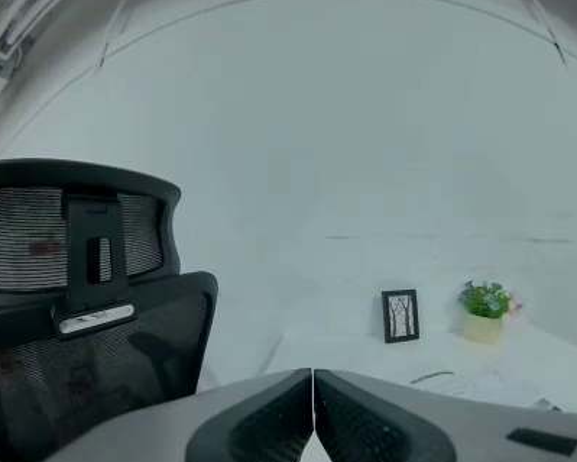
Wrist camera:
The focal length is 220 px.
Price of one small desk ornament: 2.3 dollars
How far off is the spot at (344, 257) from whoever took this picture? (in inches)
25.0
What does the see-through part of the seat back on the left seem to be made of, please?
Black mesh fabric
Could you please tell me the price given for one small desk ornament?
The price given for one small desk ornament is 2.3 dollars.
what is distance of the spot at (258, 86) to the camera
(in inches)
29.1
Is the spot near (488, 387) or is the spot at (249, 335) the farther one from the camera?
spot at (249, 335)
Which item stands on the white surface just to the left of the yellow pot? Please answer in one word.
Frame
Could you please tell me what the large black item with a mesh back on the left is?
An office chair
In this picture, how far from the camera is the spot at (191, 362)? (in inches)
16.7
